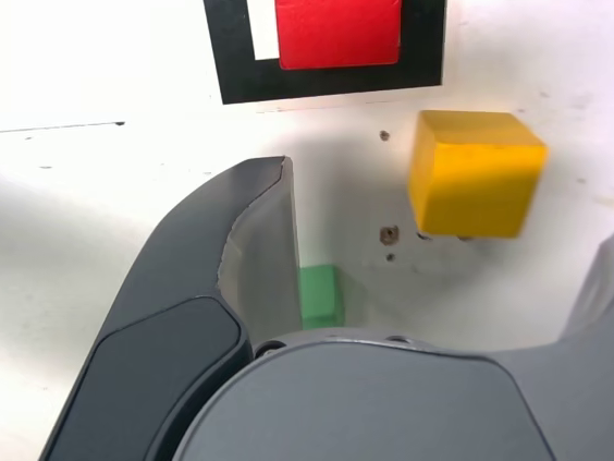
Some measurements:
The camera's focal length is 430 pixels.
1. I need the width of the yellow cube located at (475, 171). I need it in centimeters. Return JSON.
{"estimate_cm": 5}
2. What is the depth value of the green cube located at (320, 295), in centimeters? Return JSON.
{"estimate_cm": 22}
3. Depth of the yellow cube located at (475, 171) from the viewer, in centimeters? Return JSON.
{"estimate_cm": 16}
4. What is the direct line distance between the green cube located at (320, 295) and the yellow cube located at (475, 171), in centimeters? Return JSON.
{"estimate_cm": 10}
